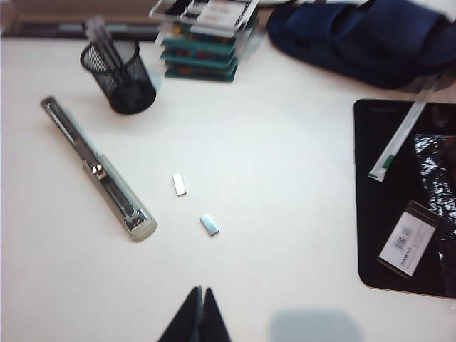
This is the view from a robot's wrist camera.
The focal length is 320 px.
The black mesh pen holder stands 93 millimetres high.
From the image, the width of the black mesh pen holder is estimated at 74 millimetres.
